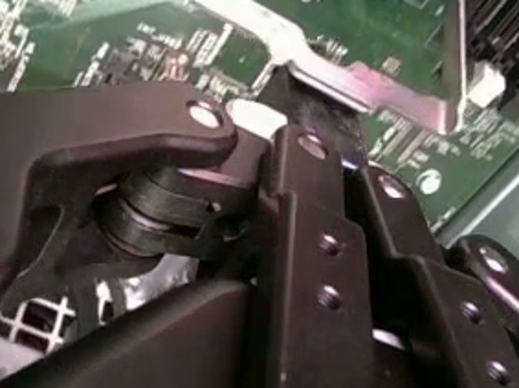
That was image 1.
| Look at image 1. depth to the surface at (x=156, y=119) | 0.11 meters |
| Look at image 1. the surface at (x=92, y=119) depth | 0.10 meters |
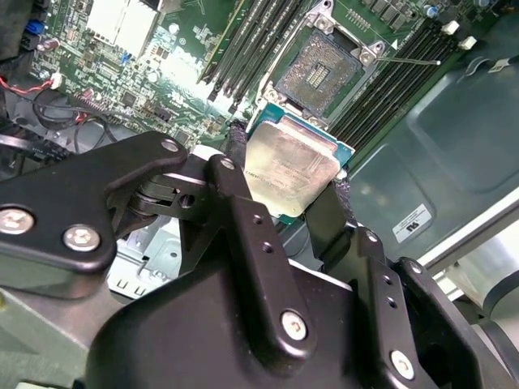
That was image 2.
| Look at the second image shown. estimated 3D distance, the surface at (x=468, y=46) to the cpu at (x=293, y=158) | 0.21 meters |
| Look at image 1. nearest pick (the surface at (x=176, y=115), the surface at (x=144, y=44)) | the surface at (x=176, y=115) |
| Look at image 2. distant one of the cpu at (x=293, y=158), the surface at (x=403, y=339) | the cpu at (x=293, y=158) |
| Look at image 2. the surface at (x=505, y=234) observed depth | 0.33 meters |
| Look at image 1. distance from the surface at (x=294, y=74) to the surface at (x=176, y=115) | 0.05 meters |
